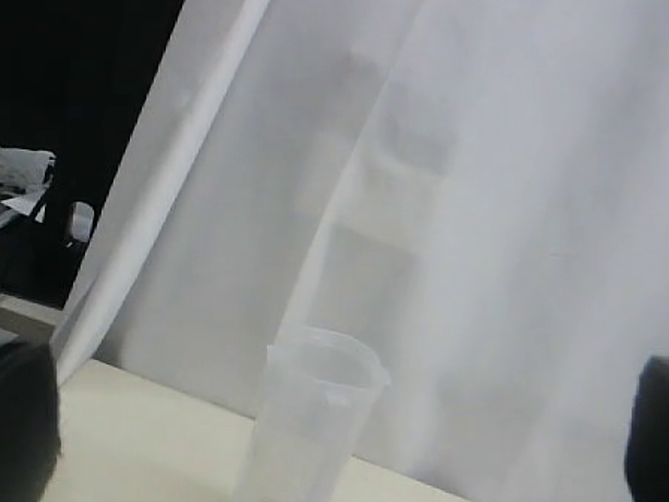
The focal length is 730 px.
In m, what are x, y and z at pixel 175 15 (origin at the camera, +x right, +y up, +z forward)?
(-0.157, 0.232, 0.731)

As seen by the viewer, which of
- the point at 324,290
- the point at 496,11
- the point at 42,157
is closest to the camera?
the point at 496,11

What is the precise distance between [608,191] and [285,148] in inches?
10.78

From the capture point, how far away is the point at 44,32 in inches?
31.52

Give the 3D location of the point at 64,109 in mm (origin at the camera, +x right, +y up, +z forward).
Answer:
(-300, 157, 830)

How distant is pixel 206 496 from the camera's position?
1.977 feet

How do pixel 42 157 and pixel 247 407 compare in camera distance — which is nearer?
pixel 247 407

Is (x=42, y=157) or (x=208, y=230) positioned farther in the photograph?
(x=42, y=157)

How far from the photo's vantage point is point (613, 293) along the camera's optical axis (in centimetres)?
63.7

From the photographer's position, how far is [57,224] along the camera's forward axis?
822 mm

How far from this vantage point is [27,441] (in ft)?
0.332

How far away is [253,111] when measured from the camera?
62.0 centimetres

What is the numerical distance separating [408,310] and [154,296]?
0.786ft

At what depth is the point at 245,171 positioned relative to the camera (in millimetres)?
638

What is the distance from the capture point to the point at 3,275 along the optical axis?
0.805m

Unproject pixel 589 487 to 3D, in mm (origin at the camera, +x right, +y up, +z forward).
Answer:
(241, -224, 698)

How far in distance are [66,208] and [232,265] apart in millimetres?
248

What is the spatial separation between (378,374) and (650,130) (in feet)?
0.987

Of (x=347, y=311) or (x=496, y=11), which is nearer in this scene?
(x=496, y=11)

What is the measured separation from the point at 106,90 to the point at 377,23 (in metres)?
0.305

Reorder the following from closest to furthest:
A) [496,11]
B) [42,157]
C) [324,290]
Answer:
[496,11] < [324,290] < [42,157]

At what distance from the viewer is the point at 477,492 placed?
2.351 ft

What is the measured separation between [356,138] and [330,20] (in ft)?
0.316
